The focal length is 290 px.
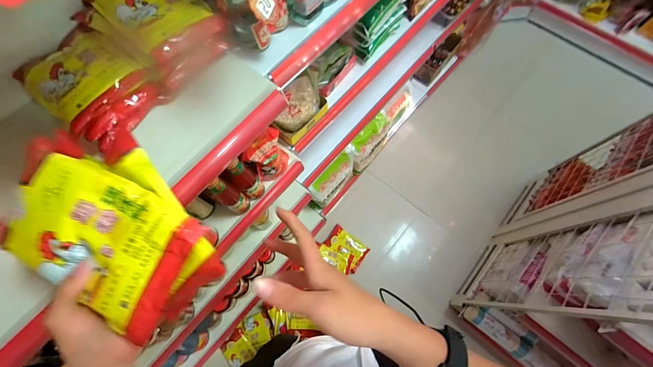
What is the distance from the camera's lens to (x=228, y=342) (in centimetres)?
134.1

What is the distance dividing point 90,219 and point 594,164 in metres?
1.59

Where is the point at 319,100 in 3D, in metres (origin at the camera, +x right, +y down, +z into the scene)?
(-0.020, -0.229, 0.791)

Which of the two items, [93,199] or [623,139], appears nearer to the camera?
[93,199]

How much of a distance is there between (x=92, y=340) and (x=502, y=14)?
8.754 feet

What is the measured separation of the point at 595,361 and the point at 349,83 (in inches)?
43.16

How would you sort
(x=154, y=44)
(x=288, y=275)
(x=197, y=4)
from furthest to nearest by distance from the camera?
(x=197, y=4), (x=154, y=44), (x=288, y=275)

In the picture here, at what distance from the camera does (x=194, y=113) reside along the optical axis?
0.51m

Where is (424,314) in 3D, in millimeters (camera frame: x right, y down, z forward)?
(485, 645, 1405)

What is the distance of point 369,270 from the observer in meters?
1.64

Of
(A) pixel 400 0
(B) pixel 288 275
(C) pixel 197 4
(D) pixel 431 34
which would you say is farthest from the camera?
(D) pixel 431 34

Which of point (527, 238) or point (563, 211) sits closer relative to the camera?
point (563, 211)

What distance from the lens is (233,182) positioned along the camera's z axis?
0.65 metres

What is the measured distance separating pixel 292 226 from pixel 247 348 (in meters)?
1.28

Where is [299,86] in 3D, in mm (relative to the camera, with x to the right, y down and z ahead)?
(-68, -244, 720)

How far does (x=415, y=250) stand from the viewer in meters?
1.48

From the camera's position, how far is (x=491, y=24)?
1949 mm

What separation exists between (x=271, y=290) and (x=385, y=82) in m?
1.26

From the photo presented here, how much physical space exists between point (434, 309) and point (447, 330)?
1.27 m

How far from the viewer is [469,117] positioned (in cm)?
193.0

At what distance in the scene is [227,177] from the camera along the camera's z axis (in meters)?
0.63

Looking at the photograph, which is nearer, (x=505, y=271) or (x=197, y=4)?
(x=197, y=4)

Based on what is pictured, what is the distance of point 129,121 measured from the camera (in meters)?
0.47
